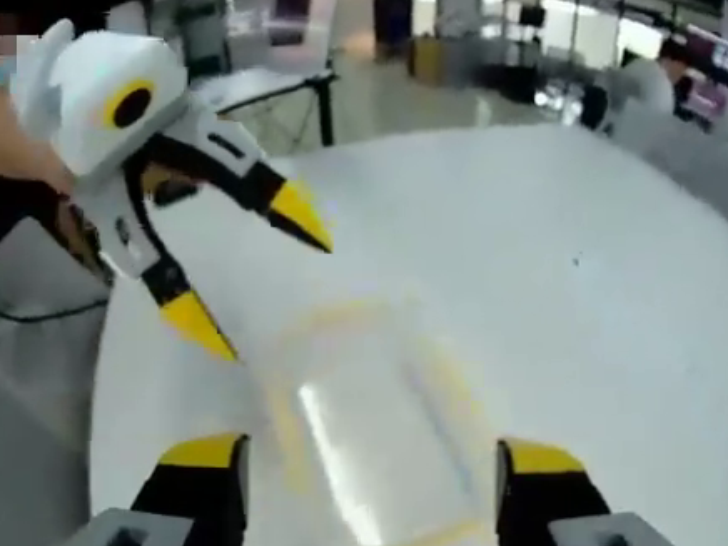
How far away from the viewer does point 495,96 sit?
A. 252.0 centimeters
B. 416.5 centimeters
B.

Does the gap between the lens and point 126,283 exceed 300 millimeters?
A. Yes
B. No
A.

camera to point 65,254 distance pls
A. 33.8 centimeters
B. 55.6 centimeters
A.

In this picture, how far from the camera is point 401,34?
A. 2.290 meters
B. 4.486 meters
B.

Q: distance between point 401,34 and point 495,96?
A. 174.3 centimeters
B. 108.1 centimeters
A.

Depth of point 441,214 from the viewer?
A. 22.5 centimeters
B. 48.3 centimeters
B.

